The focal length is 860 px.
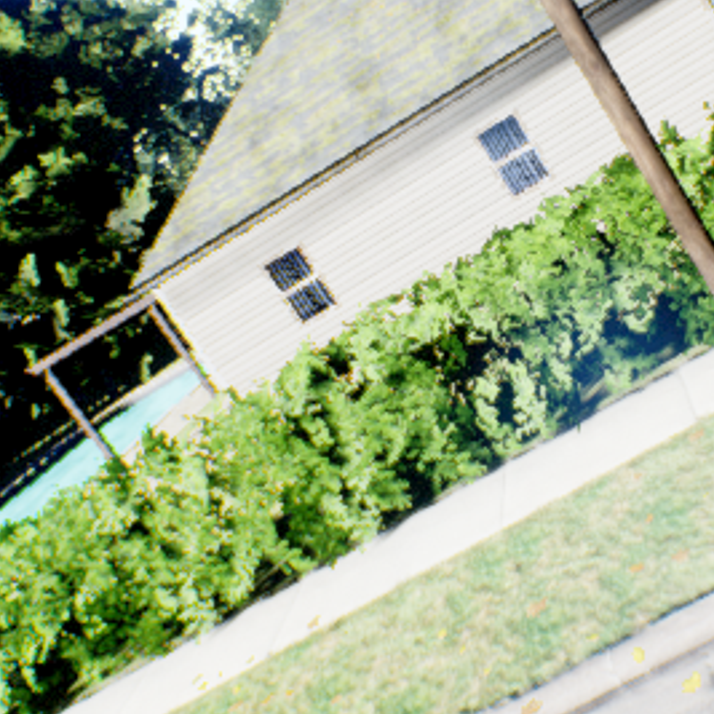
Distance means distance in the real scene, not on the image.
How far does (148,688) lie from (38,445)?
4255 centimetres

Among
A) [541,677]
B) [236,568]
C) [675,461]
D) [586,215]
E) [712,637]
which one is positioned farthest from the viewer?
[236,568]

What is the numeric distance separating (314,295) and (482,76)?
5724 mm

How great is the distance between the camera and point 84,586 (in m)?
9.37

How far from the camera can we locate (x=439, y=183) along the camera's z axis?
16.4 metres

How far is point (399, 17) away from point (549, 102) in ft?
13.6

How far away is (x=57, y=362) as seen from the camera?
20190mm

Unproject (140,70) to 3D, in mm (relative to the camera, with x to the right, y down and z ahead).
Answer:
(-11063, -15416, 46658)

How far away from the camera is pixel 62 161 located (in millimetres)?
42248

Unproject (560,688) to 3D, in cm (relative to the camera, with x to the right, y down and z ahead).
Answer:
(114, 176, 481)

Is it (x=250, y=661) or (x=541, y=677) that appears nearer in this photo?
(x=541, y=677)

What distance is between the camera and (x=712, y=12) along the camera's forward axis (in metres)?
14.4

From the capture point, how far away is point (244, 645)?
27.0ft

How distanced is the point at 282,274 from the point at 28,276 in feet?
95.6

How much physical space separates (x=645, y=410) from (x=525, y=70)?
10.2 m

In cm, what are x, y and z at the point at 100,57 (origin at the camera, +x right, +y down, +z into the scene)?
(-1262, -1550, 4510)

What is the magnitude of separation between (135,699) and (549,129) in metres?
11.4

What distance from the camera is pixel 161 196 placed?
162ft

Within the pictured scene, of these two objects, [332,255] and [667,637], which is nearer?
[667,637]

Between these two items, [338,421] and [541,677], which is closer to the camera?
[541,677]

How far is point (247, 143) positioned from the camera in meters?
18.4

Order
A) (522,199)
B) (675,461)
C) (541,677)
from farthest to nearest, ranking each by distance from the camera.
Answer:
(522,199), (675,461), (541,677)

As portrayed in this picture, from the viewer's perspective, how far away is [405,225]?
1684cm
